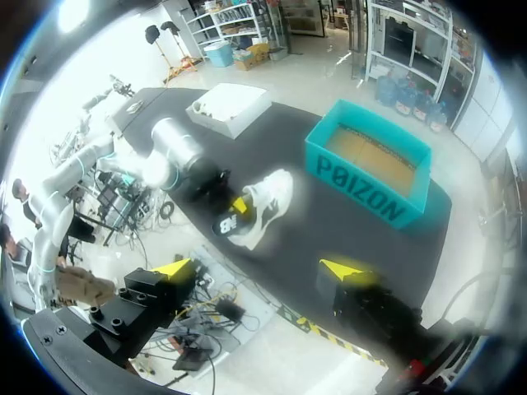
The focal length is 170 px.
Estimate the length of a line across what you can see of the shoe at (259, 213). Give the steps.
Real size ≈ 26.0 cm
Edge pixels: (248, 248), (274, 172)
Size in the image = sqrt((274 - 248)^2 + (248 - 172)^2) = 80 px
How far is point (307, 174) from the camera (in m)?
0.595
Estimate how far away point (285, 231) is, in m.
0.535
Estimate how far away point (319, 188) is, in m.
0.564
